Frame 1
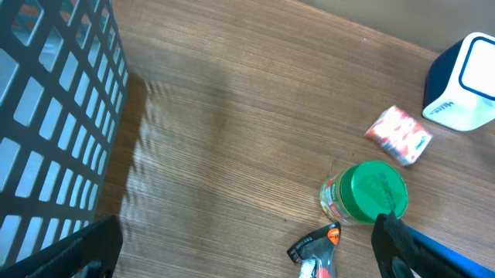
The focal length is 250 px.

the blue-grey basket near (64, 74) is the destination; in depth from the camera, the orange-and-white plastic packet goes closer
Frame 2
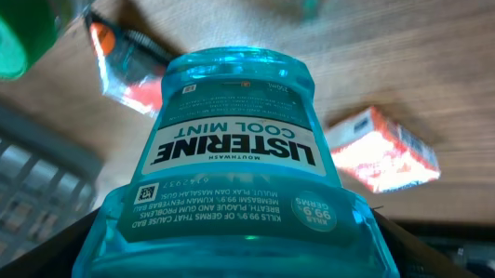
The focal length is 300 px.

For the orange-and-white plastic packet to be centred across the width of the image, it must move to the left.
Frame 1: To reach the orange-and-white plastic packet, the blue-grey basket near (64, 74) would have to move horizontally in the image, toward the right.
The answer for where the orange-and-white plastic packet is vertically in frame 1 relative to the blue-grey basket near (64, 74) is down.
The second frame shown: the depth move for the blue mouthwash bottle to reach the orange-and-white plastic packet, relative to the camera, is farther
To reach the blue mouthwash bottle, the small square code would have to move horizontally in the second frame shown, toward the right.
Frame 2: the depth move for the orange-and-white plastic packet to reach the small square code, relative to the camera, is closer
